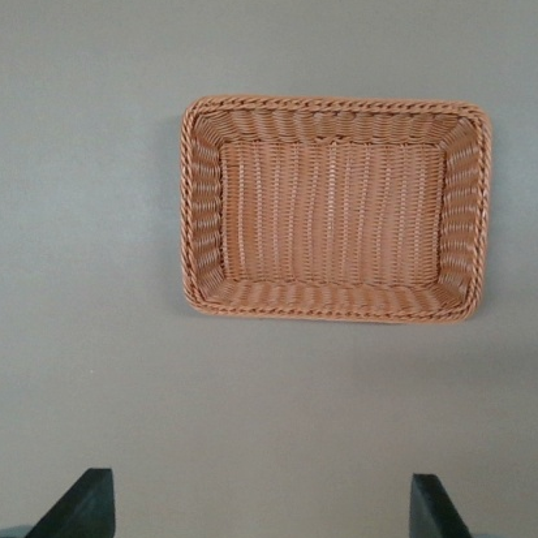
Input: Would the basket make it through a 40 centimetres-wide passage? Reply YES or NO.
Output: YES
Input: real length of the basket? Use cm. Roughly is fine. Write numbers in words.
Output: thirty-four centimetres
